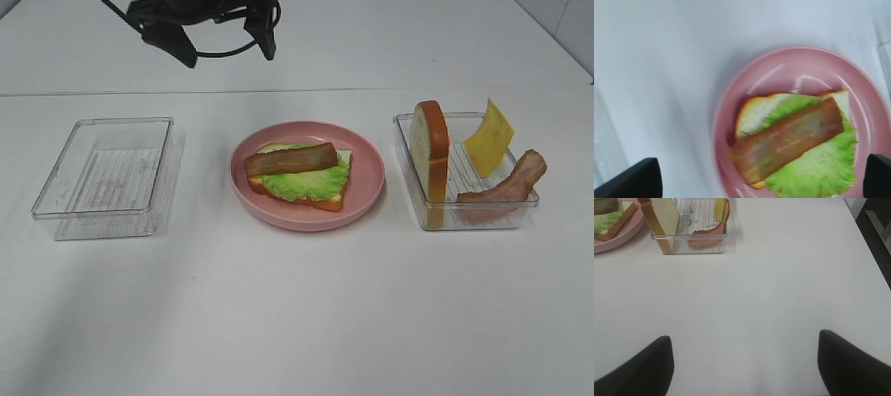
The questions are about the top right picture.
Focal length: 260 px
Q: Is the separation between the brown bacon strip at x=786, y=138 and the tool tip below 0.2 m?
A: Yes.
